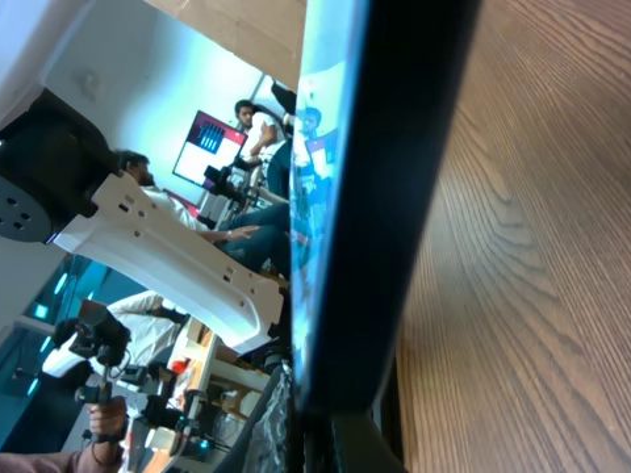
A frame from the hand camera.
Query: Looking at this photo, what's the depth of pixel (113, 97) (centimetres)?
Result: 397.2 cm
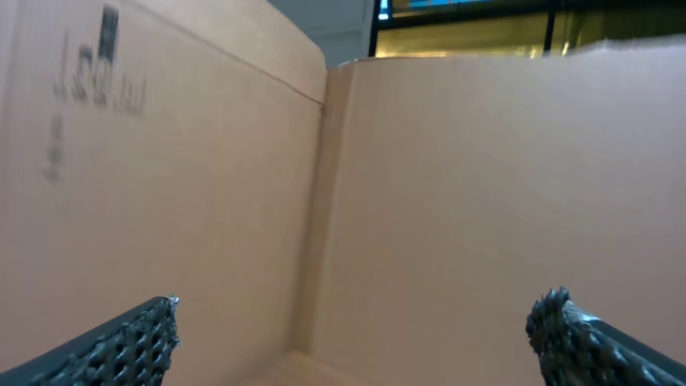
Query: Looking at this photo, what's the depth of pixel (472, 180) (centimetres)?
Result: 72.5 cm
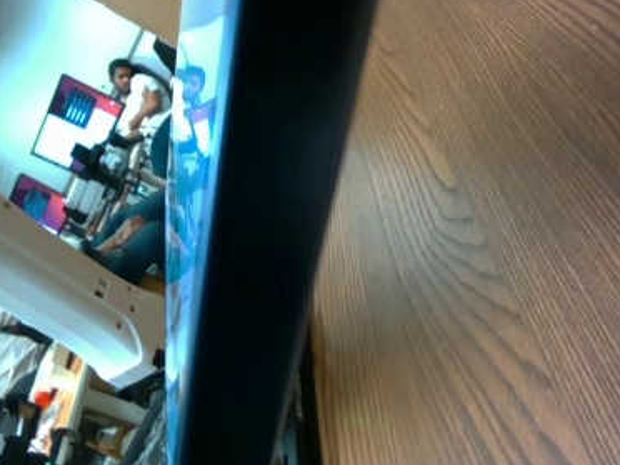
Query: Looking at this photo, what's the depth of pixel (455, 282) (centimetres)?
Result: 41.2 cm
